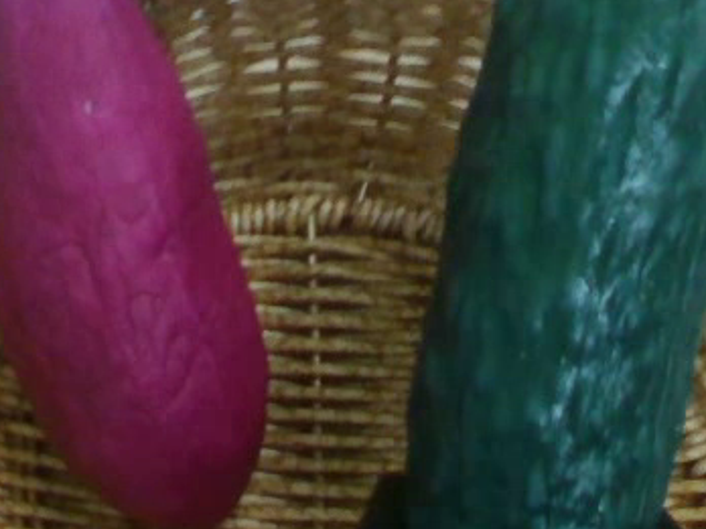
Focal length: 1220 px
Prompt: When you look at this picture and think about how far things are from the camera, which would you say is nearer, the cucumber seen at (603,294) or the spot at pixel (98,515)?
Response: The cucumber seen at (603,294)

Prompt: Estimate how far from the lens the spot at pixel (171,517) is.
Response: About 22.5cm

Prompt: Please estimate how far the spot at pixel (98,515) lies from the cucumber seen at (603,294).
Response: About 15.2cm

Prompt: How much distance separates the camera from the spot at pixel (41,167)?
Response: About 20.6cm

